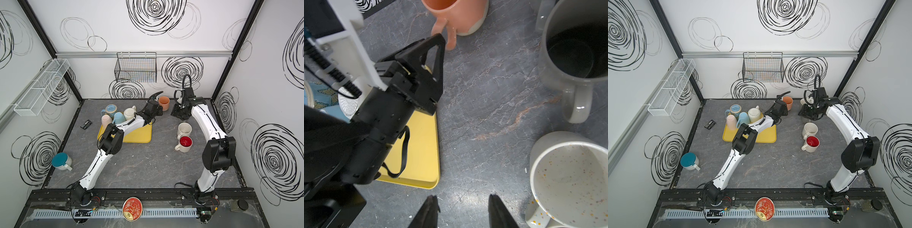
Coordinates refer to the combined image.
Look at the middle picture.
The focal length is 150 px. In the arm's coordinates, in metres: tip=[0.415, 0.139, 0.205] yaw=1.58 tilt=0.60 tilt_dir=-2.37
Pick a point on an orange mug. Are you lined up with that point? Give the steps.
Orange mug: pixel (457, 11)
Going straight down, the gripper lands at: (505, 144)
Gap right in the image ≈ -0.054 m
Gap up in the image ≈ 0.187 m
Image right, in the arm's axes = (cos(yaw), sin(yaw)) = (cos(1.58), sin(1.58)) = (-0.009, 1.000)
Image up, in the arm's axes = (-sin(yaw), cos(yaw)) = (-1.000, -0.009)
Move = gap right × image right + gap up × image up = -0.054 × (-0.009, 1.000) + 0.187 × (-1.000, -0.009) = (-0.187, -0.056) m
Goal = tip + move = (0.415, 0.139) + (-0.187, -0.056) = (0.228, 0.083) m
Distance to move = √((-0.187)² + (-0.056)²) = 0.195 m
Lined up (within 0.02 m)? 0.195 ≥ 0.02, so no
